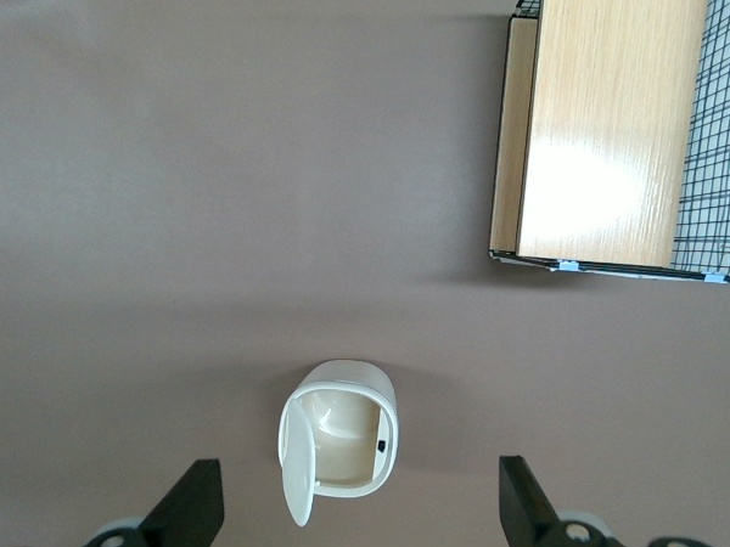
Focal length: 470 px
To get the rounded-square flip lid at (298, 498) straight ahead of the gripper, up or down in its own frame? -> It's down.
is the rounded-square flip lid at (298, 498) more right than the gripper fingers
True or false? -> false
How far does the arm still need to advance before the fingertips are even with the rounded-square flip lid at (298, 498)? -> Close to 0.29 metres.
